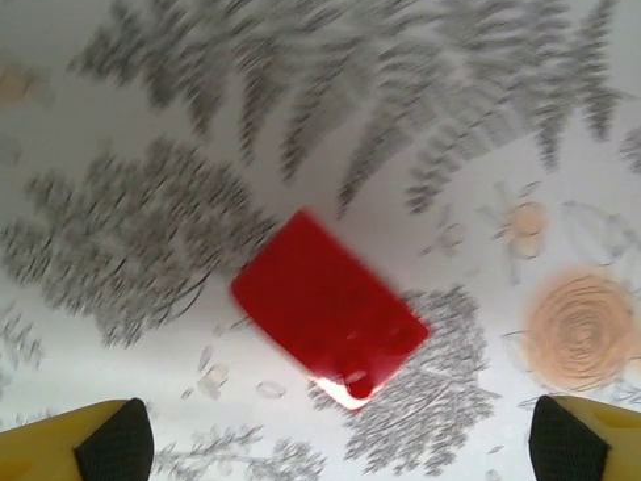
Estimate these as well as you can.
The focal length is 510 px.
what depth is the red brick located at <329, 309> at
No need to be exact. 5 inches
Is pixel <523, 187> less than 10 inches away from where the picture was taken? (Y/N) Y
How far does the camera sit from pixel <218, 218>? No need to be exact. 6 inches
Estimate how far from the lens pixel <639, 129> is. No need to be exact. 6 inches
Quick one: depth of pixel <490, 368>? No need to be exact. 6 inches
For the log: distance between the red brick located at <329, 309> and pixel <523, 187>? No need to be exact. 3 inches
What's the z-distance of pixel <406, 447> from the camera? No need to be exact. 6 inches
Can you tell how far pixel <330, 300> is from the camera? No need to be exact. 5 inches
